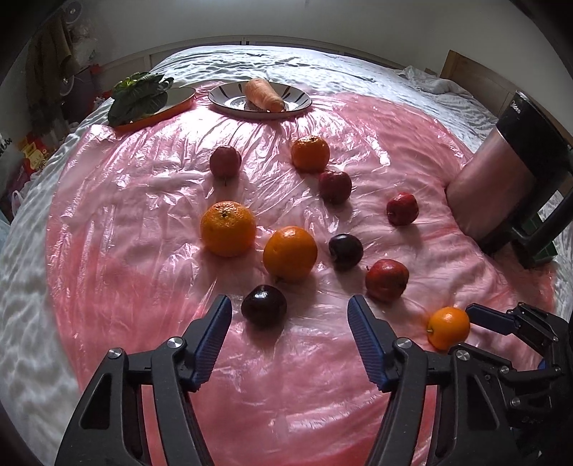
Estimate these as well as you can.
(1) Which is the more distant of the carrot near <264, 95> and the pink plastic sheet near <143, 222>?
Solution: The carrot.
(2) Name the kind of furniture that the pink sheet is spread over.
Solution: a bed
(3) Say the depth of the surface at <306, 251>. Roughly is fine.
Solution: ~15 cm.
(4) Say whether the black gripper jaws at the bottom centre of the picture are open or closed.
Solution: open
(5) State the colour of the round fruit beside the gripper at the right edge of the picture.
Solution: orange
